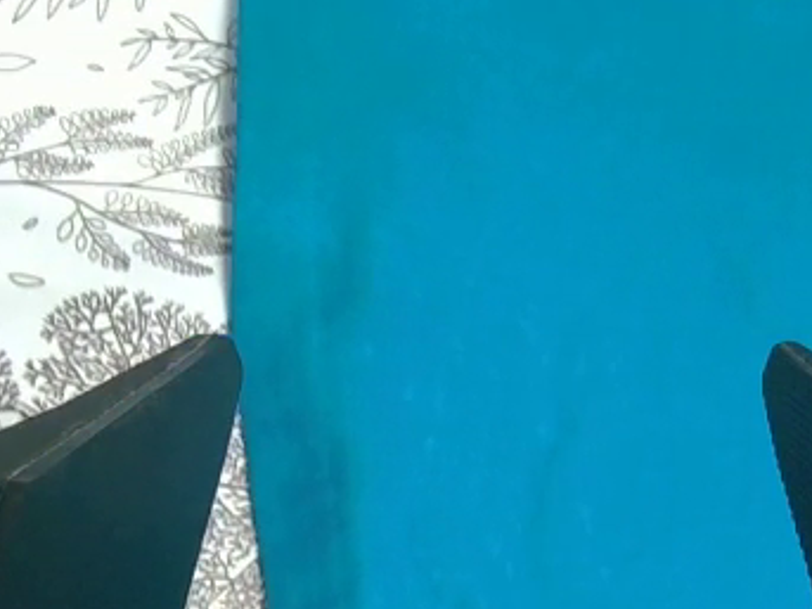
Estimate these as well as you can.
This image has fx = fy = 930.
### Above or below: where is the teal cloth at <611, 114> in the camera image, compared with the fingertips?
above

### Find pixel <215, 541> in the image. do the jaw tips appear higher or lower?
higher

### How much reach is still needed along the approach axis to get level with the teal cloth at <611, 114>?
116 mm

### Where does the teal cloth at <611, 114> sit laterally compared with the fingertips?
right by 32 mm

